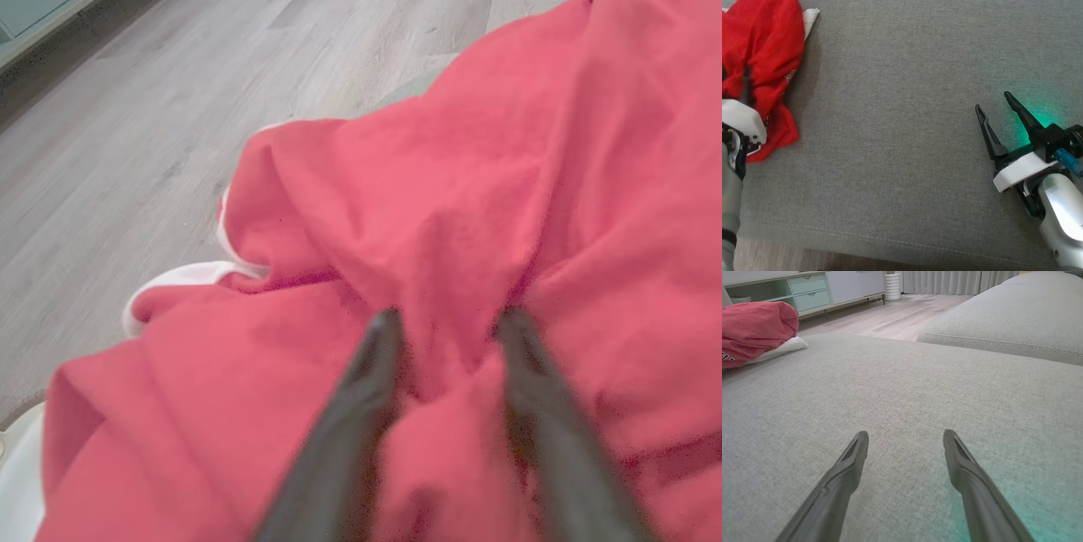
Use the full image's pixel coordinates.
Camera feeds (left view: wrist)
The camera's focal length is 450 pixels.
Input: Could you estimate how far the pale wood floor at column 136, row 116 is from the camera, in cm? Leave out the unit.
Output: 136.6
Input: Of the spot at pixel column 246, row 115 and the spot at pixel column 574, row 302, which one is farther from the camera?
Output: spot at pixel column 246, row 115
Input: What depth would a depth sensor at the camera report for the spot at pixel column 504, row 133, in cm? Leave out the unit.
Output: 11.6
